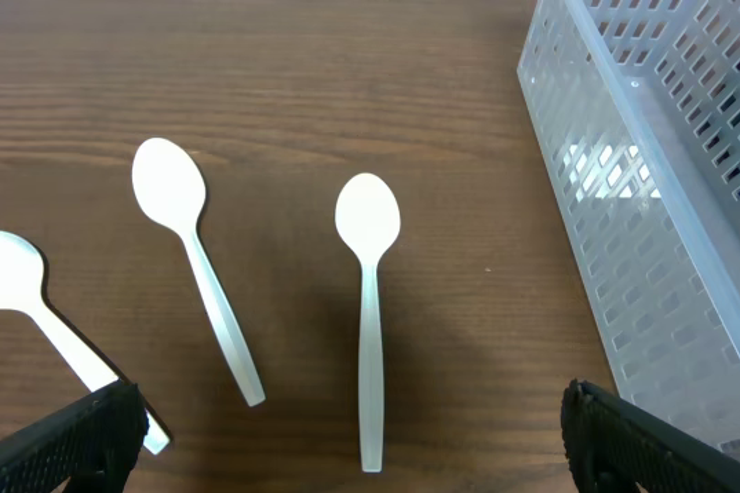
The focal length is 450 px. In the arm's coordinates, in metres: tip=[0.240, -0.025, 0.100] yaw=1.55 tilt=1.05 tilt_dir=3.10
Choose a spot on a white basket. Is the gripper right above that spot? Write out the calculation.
White basket: at (652, 75)
Where the gripper would land: (331, 476)
Offset right in the image ≈ 0.235 m
Offset up in the image ≈ 0.276 m
Image right, in the arm's axes = (cos(yaw), sin(yaw)) = (cos(1.55), sin(1.55)) = (0.021, 1.000)
Image up, in the arm's axes = (-sin(yaw), cos(yaw)) = (-1.000, 0.021)
Move = offset right · image right + offset up · image up = 0.235 · (0.021, 1.000) + 0.276 · (-1.000, 0.021) = (-0.271, 0.241) m
Goal = tip + move = (0.240, -0.025) + (-0.271, 0.241) = (-0.031, 0.216) m
Length of the move = √((-0.271)² + 0.241²) = 0.363 m
Lined up (within 0.02 m)? 0.363 ≥ 0.02, so no
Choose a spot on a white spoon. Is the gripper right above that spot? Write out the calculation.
White spoon: at (0, 263)
Where the gripper would land: (331, 476)
Offset right in the image ≈ -0.177 m
Offset up in the image ≈ 0.097 m
Image right, in the arm's axes = (cos(yaw), sin(yaw)) = (cos(1.55), sin(1.55)) = (0.021, 1.000)
Image up, in the arm's axes = (-sin(yaw), cos(yaw)) = (-1.000, 0.021)
Move = offset right · image right + offset up · image up = -0.177 · (0.021, 1.000) + 0.097 · (-1.000, 0.021) = (-0.101, -0.175) m
Goal = tip + move = (0.240, -0.025) + (-0.101, -0.175) = (0.139, -0.200) m
Length of the move = √((-0.101)² + (-0.175)²) = 0.202 m
Lined up (within 0.02 m)? 0.202 ≥ 0.02, so no
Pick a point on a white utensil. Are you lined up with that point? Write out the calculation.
White utensil: at (367, 211)
Where the gripper would land: (331, 476)
Offset right in the image ≈ 0.016 m
Offset up in the image ≈ 0.139 m
Image right, in the arm's axes = (cos(yaw), sin(yaw)) = (cos(1.55), sin(1.55)) = (0.021, 1.000)
Image up, in the arm's axes = (-sin(yaw), cos(yaw)) = (-1.000, 0.021)
Move = offset right · image right + offset up · image up = 0.016 · (0.021, 1.000) + 0.139 · (-1.000, 0.021) = (-0.139, 0.019) m
Goal = tip + move = (0.240, -0.025) + (-0.139, 0.019) = (0.101, -0.006) m
Length of the move = √((-0.139)² + 0.019²) = 0.140 m
Lined up (within 0.02 m)? 0.140 ≥ 0.02, so no
